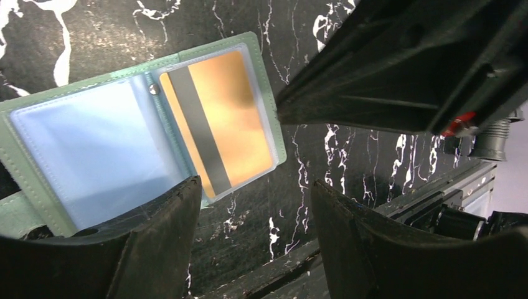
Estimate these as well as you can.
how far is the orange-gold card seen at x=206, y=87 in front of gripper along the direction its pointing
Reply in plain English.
5.5 centimetres from the fingertips.

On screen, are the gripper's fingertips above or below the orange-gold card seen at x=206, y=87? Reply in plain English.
In the photo, the gripper's fingertips are below the orange-gold card seen at x=206, y=87.

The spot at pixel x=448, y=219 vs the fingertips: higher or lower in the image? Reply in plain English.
In the image, the spot at pixel x=448, y=219 appears lower than the fingertips.

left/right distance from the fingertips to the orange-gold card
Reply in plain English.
That's 3.0 centimetres to the left.

